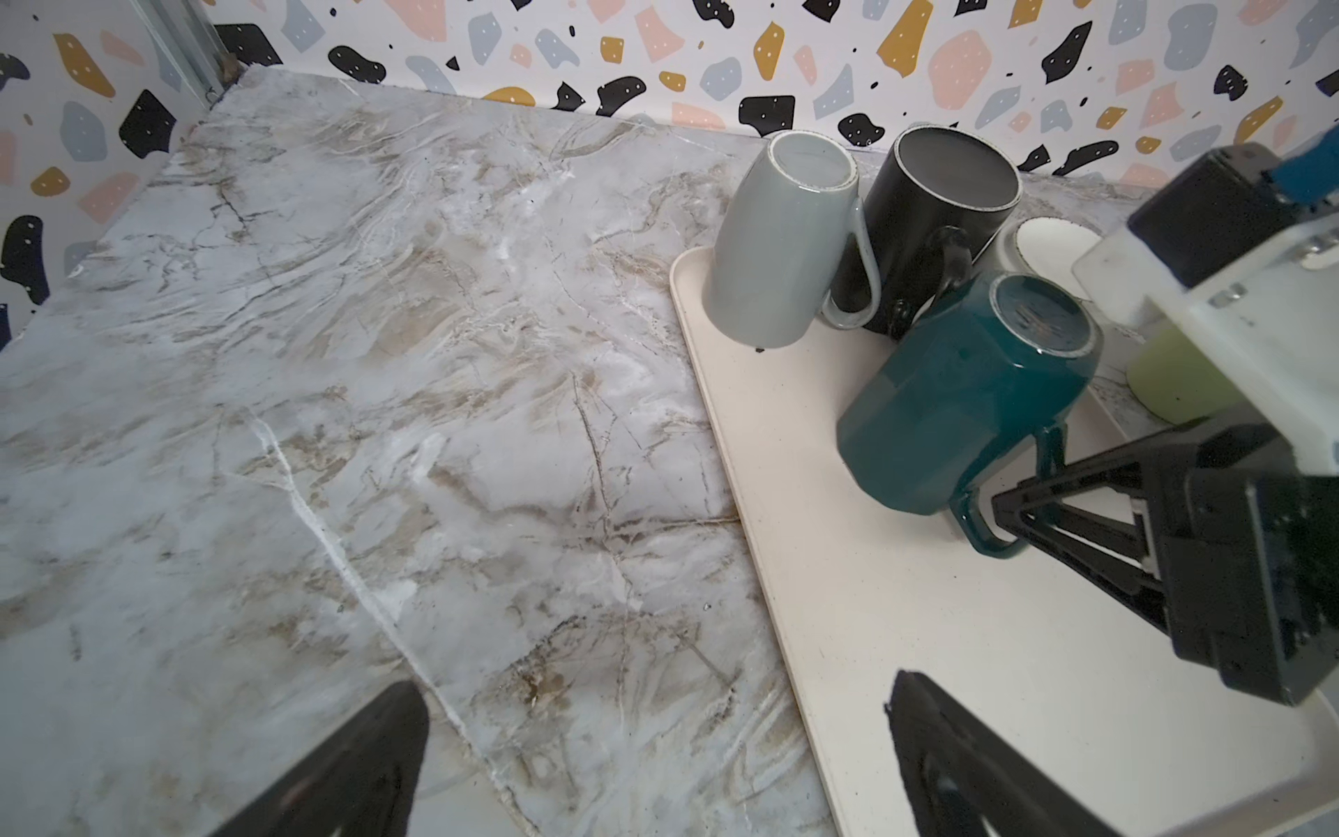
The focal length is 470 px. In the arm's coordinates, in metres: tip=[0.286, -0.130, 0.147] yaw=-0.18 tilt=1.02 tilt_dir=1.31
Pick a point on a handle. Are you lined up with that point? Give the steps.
Handle: pixel (1044, 448)
Spot straight below the gripper: (624, 723)
Offset right in the image ≈ 0.172 m
Offset up in the image ≈ 0.094 m
Image right, in the arm's axes = (cos(yaw), sin(yaw)) = (cos(-0.18), sin(-0.18)) = (0.984, -0.179)
Image up, in the arm's axes = (-sin(yaw), cos(yaw)) = (0.179, 0.984)
Move = offset right · image right + offset up · image up = 0.172 · (0.984, -0.179) + 0.094 · (0.179, 0.984) = (0.186, 0.062) m
New position = tip + move = (0.286, -0.130) + (0.186, 0.062) = (0.472, -0.068) m
Distance to move = √(0.186² + 0.062²) = 0.196 m
Lined up (within 0.02 m)? 0.196 ≥ 0.02, so no
